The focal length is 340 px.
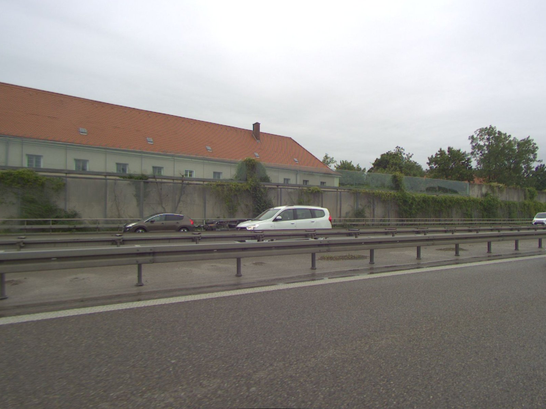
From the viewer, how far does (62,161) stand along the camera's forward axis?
27.5 m

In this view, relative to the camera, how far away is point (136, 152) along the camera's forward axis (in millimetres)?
30943

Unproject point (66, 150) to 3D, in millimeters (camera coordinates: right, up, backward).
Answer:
(-16981, 4264, -27665)

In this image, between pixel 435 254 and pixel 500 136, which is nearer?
pixel 435 254

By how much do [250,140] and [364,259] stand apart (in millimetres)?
35276

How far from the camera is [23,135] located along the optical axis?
2564cm

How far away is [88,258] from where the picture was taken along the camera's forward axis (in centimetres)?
544

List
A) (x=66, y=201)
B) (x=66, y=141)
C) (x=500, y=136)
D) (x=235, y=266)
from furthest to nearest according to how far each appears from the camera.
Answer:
(x=500, y=136) > (x=66, y=141) > (x=66, y=201) > (x=235, y=266)

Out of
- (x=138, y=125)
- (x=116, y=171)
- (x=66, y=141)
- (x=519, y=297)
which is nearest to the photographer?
(x=519, y=297)

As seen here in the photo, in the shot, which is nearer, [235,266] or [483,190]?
[235,266]

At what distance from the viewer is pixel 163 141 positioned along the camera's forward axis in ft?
111

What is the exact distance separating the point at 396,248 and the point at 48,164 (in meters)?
27.4

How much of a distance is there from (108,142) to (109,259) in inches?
1098

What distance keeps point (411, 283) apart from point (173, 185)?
23330mm

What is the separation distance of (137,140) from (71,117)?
5.68m

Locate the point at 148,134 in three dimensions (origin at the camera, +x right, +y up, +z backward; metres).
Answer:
(-12.48, 6.69, -33.63)

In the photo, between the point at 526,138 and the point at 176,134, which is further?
the point at 526,138

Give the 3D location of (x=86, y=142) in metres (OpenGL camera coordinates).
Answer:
(-15.67, 5.00, -28.27)

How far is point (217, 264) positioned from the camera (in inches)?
319

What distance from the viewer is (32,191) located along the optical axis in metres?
22.3

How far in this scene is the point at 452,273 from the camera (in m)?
7.41

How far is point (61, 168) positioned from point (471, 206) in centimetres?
5054

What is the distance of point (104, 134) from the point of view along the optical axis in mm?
30432
